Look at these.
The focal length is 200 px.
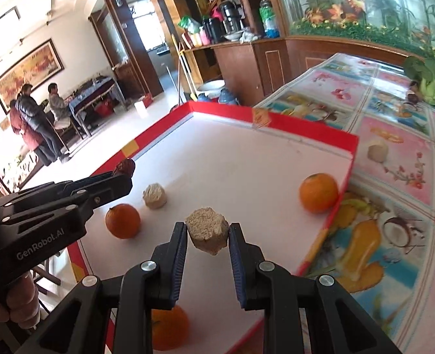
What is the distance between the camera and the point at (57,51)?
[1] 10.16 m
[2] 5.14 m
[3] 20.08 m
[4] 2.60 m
[4] 2.60 m
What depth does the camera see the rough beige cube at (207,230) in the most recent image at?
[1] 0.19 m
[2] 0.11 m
[2] 0.11 m
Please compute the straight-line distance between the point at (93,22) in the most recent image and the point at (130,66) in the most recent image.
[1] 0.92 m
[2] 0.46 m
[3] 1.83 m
[3] 1.83 m
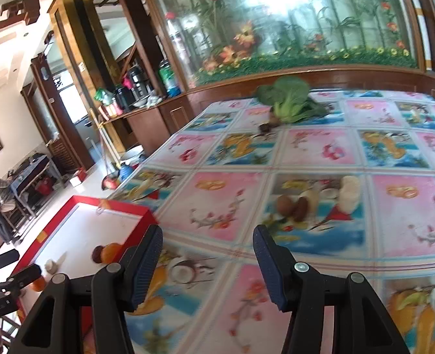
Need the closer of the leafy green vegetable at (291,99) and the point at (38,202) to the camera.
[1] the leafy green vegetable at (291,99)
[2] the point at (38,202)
[1] the leafy green vegetable at (291,99)
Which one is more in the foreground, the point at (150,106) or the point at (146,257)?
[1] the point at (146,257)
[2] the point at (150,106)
[1] the point at (146,257)
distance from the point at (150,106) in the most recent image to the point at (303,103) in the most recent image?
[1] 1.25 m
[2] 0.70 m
[1] 1.25 m
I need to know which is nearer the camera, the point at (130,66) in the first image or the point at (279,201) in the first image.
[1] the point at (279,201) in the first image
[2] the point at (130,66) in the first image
[1] the point at (279,201) in the first image
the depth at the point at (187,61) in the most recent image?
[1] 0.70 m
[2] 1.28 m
[2] 1.28 m
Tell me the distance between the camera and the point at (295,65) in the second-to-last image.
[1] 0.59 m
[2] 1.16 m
[2] 1.16 m
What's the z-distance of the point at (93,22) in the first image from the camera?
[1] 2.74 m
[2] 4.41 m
[1] 2.74 m
